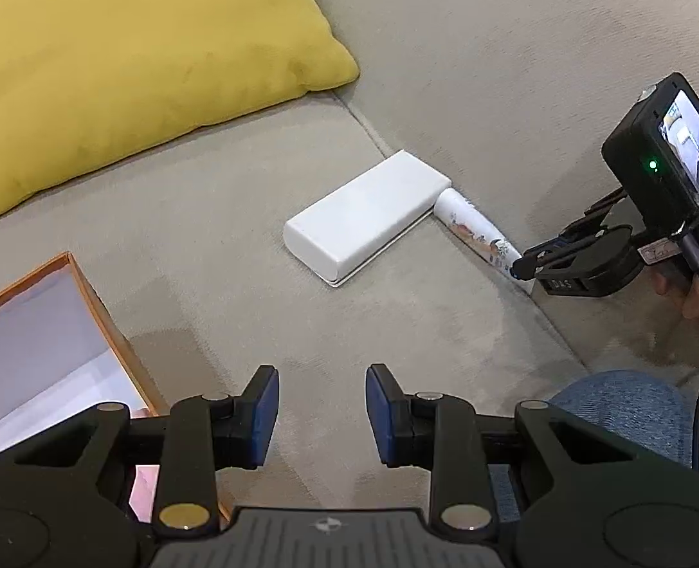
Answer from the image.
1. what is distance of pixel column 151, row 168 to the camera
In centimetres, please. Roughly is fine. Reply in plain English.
The estimated depth of pixel column 151, row 168 from the camera is 46 centimetres.
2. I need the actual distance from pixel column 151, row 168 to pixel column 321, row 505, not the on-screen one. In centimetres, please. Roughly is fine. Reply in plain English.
The estimated distance from pixel column 321, row 505 to pixel column 151, row 168 is 37 centimetres.
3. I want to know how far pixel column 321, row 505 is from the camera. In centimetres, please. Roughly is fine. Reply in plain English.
The estimated depth of pixel column 321, row 505 from the camera is 30 centimetres.
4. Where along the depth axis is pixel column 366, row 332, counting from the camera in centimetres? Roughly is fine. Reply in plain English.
The depth of pixel column 366, row 332 is 38 centimetres.
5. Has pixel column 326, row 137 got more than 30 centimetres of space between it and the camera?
yes
